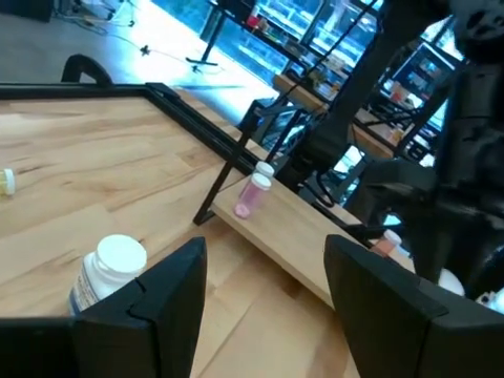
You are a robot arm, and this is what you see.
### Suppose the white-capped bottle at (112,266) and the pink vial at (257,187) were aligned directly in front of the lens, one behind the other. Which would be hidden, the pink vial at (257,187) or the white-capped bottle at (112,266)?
The pink vial.

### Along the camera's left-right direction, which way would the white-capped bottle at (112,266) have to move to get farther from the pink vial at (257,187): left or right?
Left.

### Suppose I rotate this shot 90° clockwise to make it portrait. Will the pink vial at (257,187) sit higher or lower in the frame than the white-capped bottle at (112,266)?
Lower.

